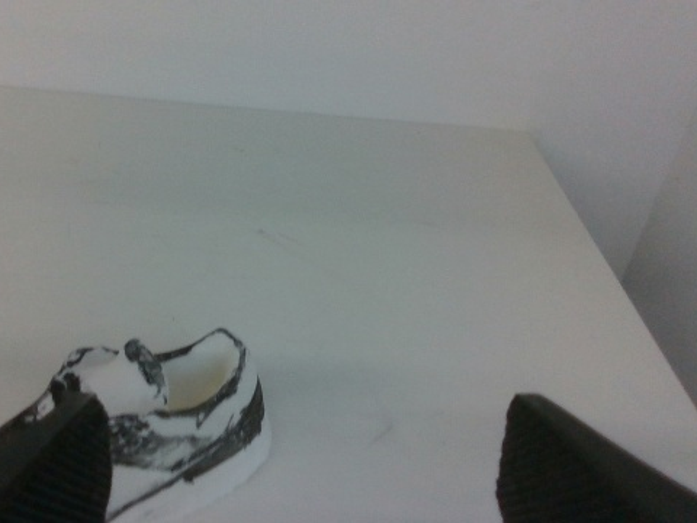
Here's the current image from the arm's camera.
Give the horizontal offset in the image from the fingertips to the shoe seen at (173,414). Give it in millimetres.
left 41 millimetres
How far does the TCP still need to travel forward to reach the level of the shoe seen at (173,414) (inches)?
3.7 inches
